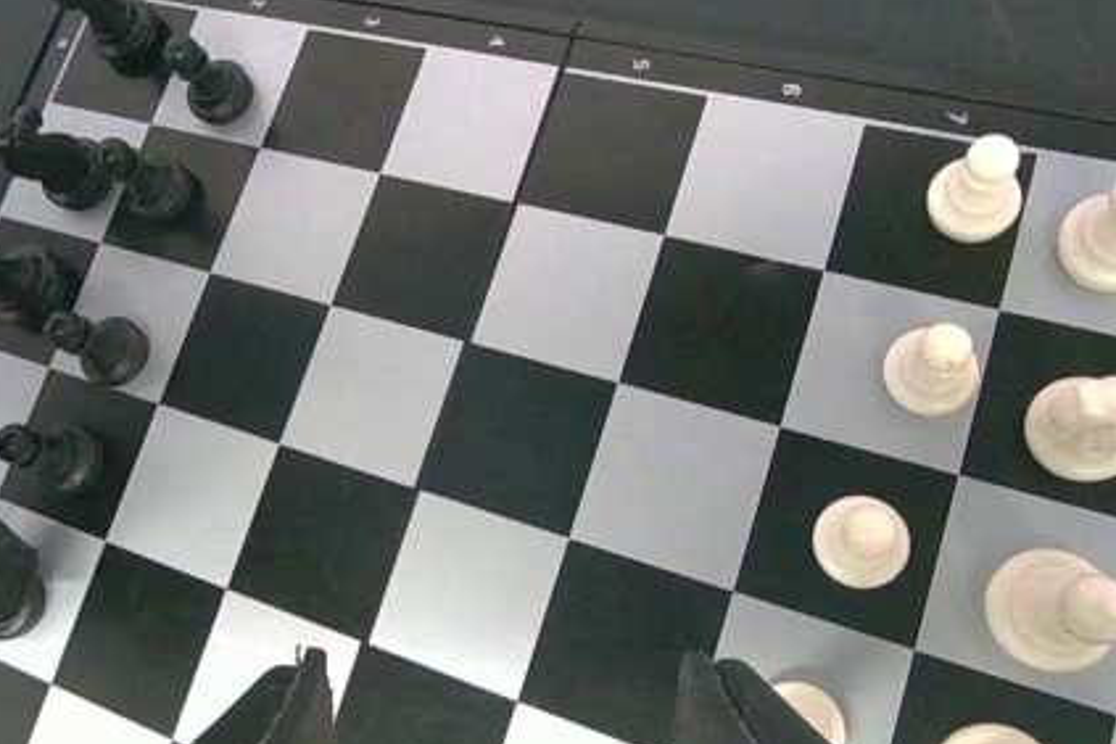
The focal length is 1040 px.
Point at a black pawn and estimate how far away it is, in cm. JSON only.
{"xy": [217, 88], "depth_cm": 23.5}
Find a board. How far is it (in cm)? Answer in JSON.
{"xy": [528, 304], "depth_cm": 21.0}
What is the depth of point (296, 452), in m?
0.215
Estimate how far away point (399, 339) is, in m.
0.216
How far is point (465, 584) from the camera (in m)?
0.198
